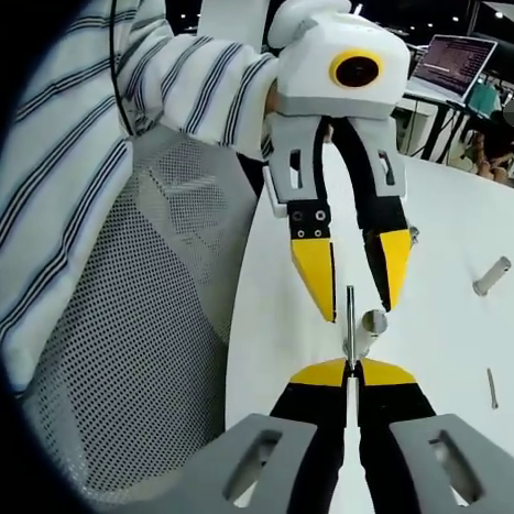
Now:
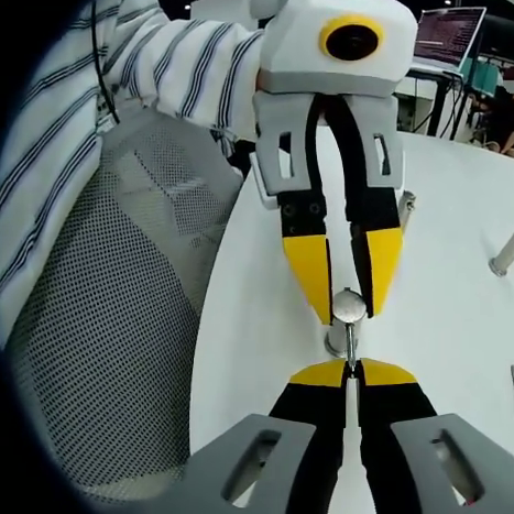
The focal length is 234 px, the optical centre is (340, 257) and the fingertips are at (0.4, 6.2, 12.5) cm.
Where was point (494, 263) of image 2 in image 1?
[477, 285]
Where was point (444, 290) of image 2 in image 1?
[435, 306]
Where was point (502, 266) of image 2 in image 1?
[484, 288]
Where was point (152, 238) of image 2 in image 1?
[168, 242]
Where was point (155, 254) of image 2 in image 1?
[172, 259]
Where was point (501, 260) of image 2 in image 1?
[483, 283]
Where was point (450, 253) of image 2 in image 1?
[441, 275]
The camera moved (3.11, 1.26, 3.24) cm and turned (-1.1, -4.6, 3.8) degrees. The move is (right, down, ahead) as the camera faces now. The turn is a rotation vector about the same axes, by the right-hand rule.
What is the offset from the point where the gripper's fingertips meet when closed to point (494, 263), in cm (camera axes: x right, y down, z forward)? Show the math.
Same point in image 1: (477, 285)
Lens distortion: too large to triangulate
Estimated depth ≈ 22.9 cm
Right of the camera ≈ 17.8 cm
Down from the camera ≈ 0.7 cm
Offset = (right, down, depth) − fingertips = (17.8, 0.7, 22.9) − (0.4, 6.2, 12.5) = (17.4, -5.5, 10.4) cm
Between the fingers? no
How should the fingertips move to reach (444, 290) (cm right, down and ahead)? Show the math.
Same point in image 1: (435, 306)
Lens distortion: too large to triangulate
Estimated depth ≈ 21.0 cm
Right of the camera ≈ 10.0 cm
Down from the camera ≈ 3.2 cm
Offset = (right, down, depth) − fingertips = (10.0, 3.2, 21.0) − (0.4, 6.2, 12.5) = (9.6, -3.0, 8.5) cm
Between the fingers? no
